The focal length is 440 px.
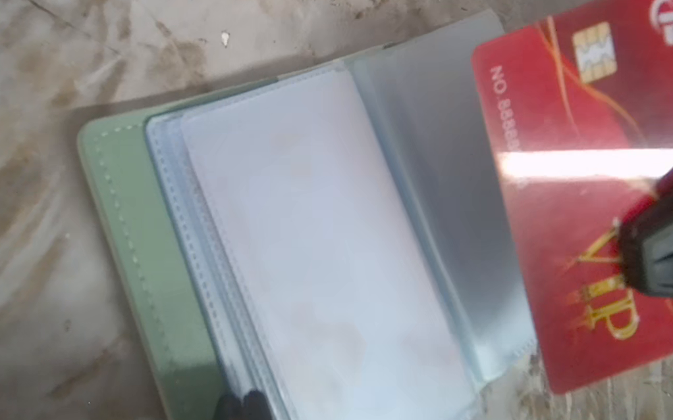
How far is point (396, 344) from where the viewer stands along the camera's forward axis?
0.403ft

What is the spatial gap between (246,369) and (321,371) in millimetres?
18

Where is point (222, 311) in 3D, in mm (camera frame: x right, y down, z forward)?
(-26, 21, 96)

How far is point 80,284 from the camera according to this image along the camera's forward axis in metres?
0.087

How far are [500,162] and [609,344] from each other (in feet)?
0.167

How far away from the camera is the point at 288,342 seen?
4.08 inches

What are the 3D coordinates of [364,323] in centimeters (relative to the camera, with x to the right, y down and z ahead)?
(0.5, 2.6, 11.8)

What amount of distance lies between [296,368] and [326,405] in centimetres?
1.1

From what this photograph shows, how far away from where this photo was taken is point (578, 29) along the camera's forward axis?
108 mm

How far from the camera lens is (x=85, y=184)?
0.295ft

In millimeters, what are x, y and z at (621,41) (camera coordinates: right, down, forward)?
(60, -35, 111)

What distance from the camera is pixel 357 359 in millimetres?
115

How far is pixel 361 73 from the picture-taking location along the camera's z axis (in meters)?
0.133

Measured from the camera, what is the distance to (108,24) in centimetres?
9.9

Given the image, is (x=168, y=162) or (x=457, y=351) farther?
(x=457, y=351)

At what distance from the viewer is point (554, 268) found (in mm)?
121

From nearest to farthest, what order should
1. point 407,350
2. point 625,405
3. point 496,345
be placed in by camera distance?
point 407,350
point 496,345
point 625,405

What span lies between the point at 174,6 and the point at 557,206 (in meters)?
0.106

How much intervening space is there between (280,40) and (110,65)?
53 millimetres

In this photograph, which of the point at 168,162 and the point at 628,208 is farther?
the point at 628,208

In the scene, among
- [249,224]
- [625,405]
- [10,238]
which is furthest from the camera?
[625,405]

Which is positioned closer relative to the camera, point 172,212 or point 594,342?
point 172,212

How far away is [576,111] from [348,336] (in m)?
0.071
